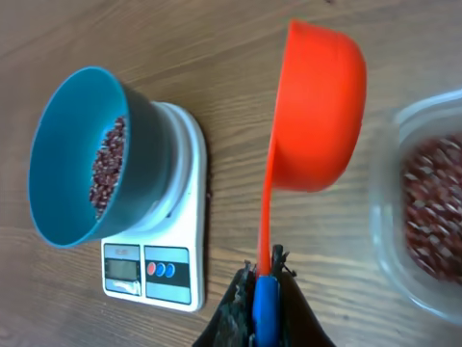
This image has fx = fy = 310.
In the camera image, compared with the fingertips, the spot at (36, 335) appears lower.
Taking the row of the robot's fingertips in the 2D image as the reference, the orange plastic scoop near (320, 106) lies above it.
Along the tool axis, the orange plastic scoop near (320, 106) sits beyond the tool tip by 1.3 in.
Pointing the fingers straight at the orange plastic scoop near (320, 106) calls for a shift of 0.6 in right and 1.9 in up.
